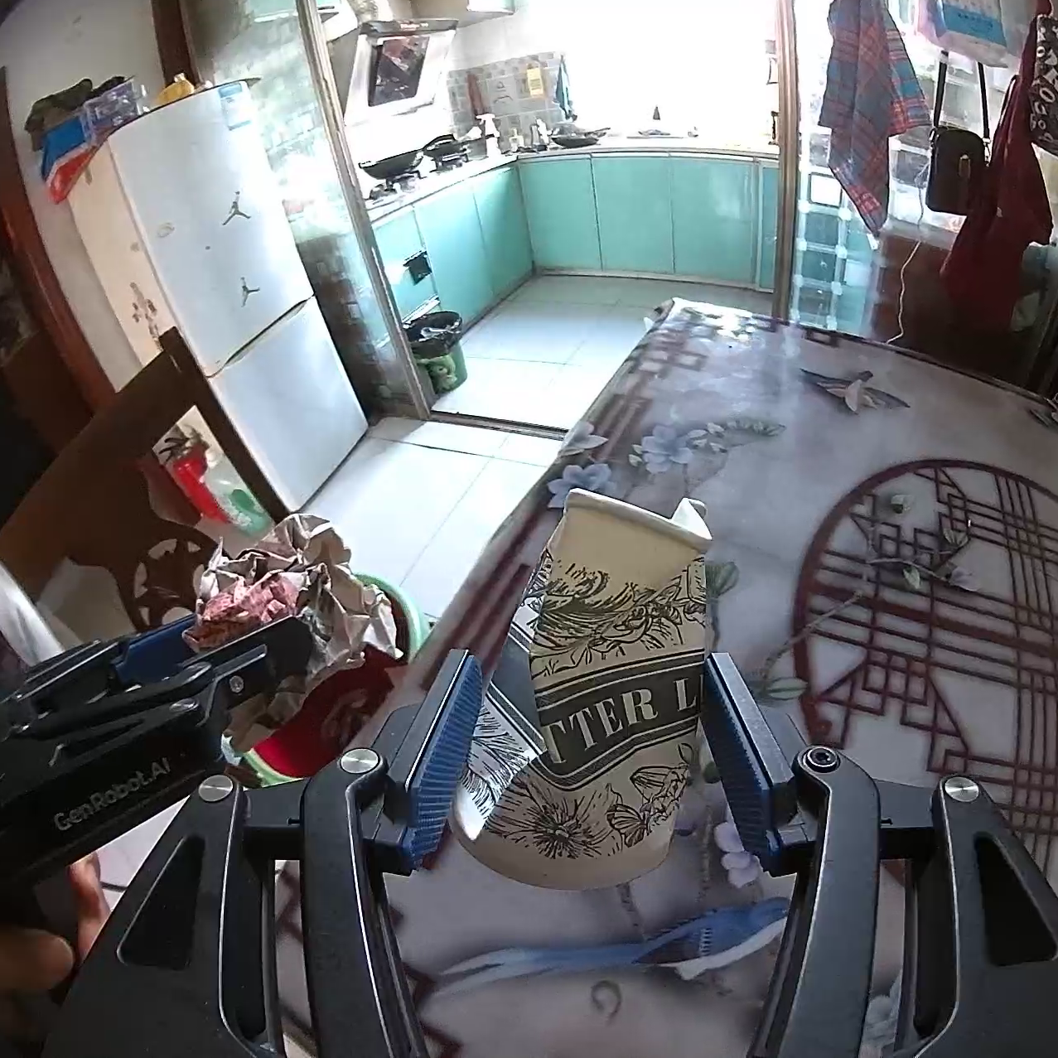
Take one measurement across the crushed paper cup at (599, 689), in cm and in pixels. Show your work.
Actual size ≈ 4.1 cm
Edge pixels: (529, 669), (698, 718)
Apparent size = sqrt((698 - 529)^2 + (718 - 669)^2) = 176 px
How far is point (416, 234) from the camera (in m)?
1.805
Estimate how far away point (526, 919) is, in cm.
22.3
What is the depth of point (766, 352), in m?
0.565
